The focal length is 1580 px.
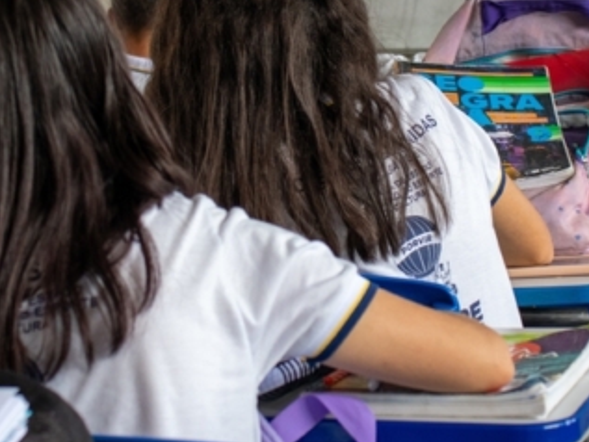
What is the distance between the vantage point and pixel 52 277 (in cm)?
126

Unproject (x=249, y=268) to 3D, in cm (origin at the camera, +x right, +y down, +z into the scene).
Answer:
(-4, 4, 130)

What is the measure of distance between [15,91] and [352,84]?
638 mm

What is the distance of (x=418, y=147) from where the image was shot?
75.8 inches

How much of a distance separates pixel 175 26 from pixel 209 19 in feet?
0.16

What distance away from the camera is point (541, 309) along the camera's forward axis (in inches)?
80.7

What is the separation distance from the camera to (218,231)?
132 cm

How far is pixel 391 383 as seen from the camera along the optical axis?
1397 mm

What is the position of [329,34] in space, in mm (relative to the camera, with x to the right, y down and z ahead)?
(41, -218, 1844)

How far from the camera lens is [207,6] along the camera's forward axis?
1842mm

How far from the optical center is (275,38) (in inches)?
71.6

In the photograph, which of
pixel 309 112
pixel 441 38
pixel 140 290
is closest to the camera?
pixel 140 290

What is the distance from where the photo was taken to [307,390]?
1.44 m

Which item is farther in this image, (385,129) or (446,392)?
(385,129)

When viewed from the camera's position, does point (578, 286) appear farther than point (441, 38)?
No

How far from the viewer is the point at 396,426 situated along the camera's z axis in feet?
4.45

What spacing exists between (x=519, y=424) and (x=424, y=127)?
2.28 ft

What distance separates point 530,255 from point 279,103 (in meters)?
0.46

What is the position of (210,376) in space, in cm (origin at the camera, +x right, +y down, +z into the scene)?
(-7, 13, 129)

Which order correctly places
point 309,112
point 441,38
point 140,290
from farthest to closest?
1. point 441,38
2. point 309,112
3. point 140,290

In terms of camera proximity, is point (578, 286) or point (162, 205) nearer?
point (162, 205)

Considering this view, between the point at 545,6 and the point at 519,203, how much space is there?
744 mm

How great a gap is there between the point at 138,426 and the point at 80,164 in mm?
216
